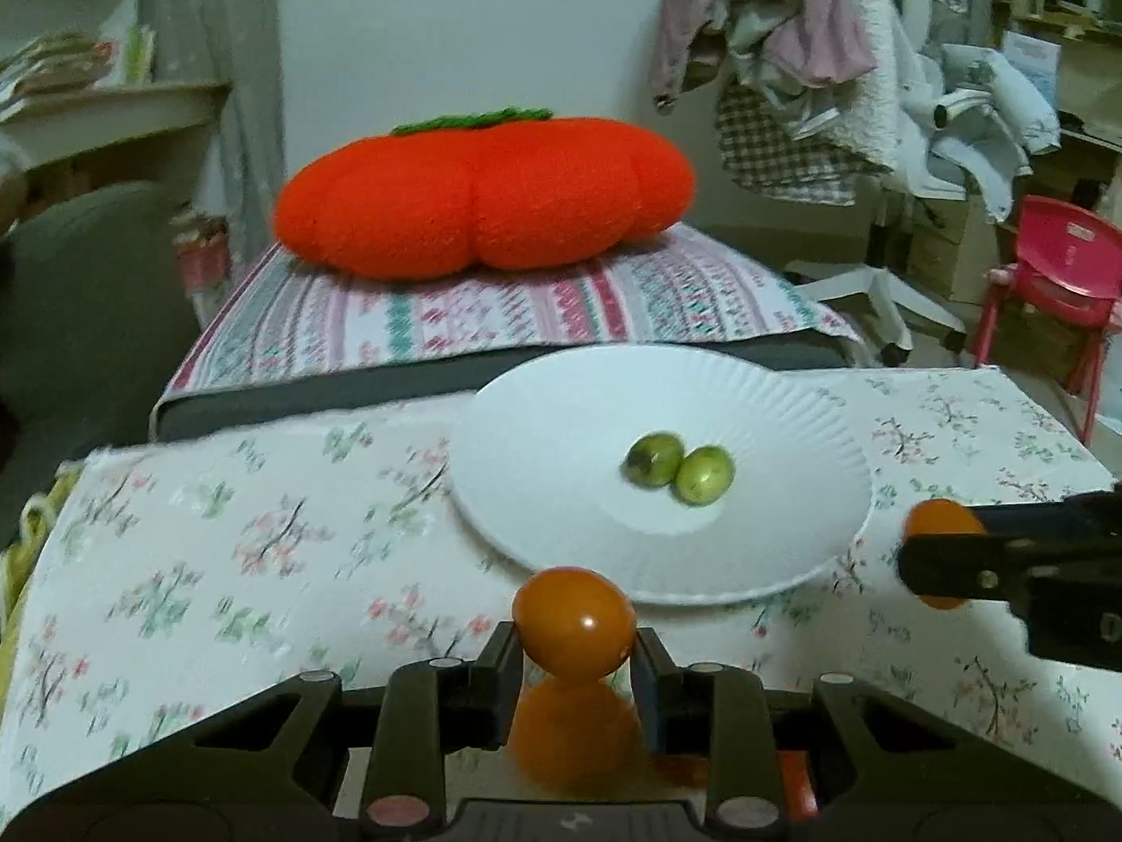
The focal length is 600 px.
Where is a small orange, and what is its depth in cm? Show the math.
Position in the image: (576, 624)
Endpoints: (527, 581), (619, 665)
Size in pixels = √((619 − 527)² + (665 − 581)²) = 125 px
True size ≈ 3.2 cm
Distance = focal length × true size ÷ size in pixels = 600 × 3.2 ÷ 125 = 15.4 cm
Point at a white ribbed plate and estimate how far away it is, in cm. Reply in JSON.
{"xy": [541, 444], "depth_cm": 32.2}
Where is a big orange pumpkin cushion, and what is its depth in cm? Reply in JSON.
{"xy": [536, 192], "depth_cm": 36.2}
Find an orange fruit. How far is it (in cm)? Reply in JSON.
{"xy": [572, 738], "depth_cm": 18.1}
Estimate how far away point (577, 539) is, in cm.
26.8
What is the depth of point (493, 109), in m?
1.49
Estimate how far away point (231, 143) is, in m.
1.25
